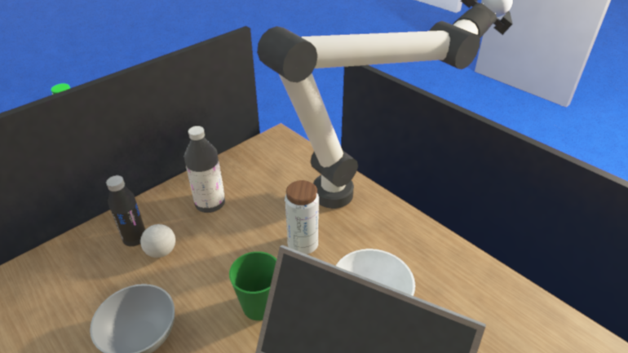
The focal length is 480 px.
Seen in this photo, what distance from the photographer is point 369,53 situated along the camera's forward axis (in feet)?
2.708

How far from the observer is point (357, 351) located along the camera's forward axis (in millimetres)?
716

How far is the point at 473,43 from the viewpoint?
896 millimetres

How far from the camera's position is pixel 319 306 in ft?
2.403

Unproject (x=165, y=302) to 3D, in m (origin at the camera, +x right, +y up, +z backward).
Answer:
(-0.261, -0.221, -0.835)

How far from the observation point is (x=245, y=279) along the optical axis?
85.9 cm

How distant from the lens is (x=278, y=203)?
3.528 feet

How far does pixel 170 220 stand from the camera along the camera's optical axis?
3.395 ft

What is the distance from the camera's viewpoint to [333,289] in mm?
720

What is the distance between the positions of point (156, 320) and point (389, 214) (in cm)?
52.0

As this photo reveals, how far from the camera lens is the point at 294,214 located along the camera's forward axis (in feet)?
2.900

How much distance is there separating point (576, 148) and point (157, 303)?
7.191ft

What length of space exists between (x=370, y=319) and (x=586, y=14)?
2285mm

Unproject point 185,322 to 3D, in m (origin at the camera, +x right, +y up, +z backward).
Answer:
(-0.228, -0.259, -0.844)

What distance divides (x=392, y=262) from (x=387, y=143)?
0.584 meters

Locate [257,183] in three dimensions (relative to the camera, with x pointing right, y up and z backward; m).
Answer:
(-0.135, -0.017, -1.126)

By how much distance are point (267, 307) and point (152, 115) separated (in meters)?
0.623
